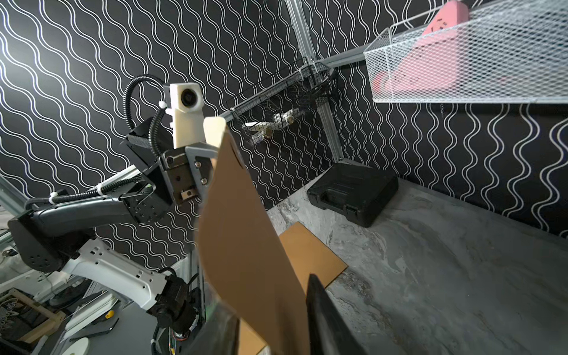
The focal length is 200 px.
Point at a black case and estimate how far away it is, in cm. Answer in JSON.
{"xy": [353, 194], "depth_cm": 61.2}
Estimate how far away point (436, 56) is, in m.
0.33
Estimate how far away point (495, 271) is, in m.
0.38
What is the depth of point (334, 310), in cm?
7.1
